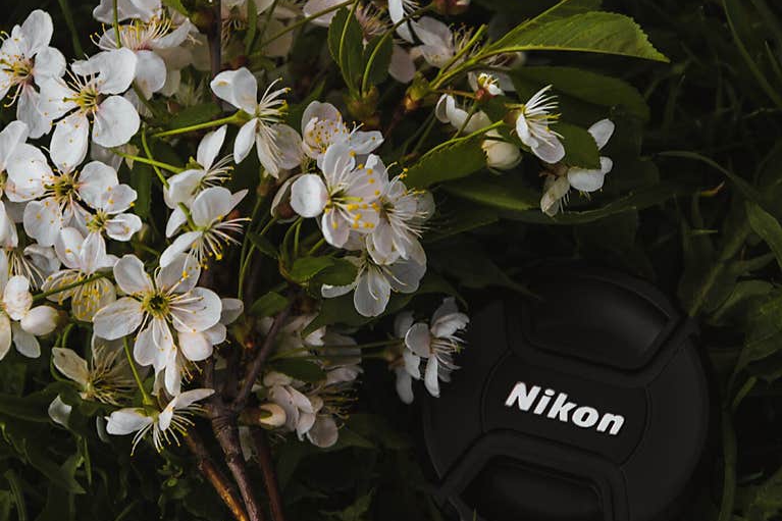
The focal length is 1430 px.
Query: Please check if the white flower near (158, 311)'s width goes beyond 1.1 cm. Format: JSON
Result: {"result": true}
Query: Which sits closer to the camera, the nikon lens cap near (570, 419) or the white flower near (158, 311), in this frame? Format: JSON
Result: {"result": "white flower"}
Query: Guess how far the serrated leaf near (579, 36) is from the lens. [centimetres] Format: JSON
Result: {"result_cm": 28.8}
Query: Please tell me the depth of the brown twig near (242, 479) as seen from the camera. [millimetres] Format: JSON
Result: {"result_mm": 310}
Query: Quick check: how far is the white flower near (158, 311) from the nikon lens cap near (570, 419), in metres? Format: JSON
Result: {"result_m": 0.118}
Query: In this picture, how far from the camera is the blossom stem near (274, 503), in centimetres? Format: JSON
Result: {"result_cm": 32.3}
